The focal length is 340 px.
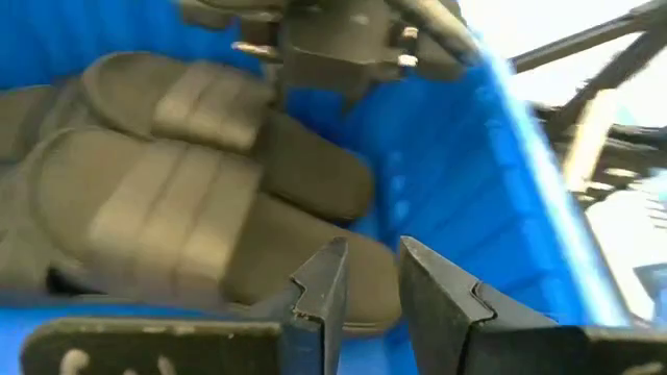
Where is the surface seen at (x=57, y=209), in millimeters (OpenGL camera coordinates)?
(-170, -11, -203)

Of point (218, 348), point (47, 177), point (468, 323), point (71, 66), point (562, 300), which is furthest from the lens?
point (71, 66)

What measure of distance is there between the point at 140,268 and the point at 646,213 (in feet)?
2.78

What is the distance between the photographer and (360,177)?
13.20 inches

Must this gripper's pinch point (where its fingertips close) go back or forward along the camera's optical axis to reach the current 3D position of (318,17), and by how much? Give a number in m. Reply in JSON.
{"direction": "forward", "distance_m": 0.058}

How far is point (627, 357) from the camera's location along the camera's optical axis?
35mm

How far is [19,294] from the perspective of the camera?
21.0cm

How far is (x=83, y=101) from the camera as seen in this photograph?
27.1cm

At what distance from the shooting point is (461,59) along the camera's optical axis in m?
0.21

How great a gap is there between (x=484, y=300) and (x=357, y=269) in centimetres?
20.0

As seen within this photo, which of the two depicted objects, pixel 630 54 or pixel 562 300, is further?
pixel 630 54

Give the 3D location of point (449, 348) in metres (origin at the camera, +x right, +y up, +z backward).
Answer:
(0.022, -0.030, -0.064)

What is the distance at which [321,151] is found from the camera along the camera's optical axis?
1.086 ft

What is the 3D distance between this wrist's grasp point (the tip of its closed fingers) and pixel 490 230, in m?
0.13

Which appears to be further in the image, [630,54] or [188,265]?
[630,54]

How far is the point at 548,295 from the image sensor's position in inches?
6.33

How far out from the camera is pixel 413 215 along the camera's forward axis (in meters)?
0.28

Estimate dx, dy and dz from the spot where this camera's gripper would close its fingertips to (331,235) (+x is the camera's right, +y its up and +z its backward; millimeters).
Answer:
(-14, -17, -164)

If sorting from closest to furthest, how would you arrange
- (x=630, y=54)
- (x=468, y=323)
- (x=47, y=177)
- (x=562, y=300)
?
(x=468, y=323) → (x=562, y=300) → (x=47, y=177) → (x=630, y=54)

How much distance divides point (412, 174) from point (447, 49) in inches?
4.52

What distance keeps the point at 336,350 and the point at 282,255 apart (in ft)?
0.55

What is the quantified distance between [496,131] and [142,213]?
0.22 m

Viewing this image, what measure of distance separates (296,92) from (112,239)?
0.20 m

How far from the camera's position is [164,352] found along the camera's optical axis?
1.38 inches

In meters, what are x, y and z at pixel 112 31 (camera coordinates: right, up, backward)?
(-0.189, 0.134, -0.281)

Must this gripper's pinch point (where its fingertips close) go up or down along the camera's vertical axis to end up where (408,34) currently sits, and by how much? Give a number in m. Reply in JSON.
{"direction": "up", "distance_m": 0.114}
